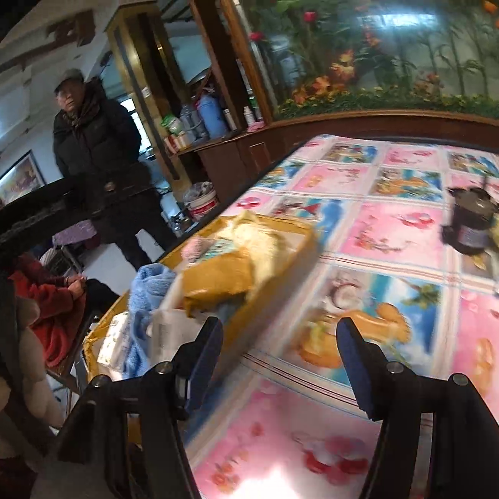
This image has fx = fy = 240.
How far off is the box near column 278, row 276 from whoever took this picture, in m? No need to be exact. Relative to the camera, the box near column 278, row 276 sits at a depth of 0.22 metres.
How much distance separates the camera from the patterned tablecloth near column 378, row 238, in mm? The camera sees the patterned tablecloth near column 378, row 238 at a depth of 275 millimetres.
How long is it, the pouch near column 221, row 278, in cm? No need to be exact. Based on the photo, the length of the pouch near column 221, row 278 is estimated at 7 centimetres.
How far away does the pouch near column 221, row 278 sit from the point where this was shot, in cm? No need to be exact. The pouch near column 221, row 278 appears at a camera distance of 21 centimetres.
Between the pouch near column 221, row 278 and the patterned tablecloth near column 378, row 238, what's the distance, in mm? From the pouch near column 221, row 278 to the patterned tablecloth near column 378, row 238 it is 192 millimetres.
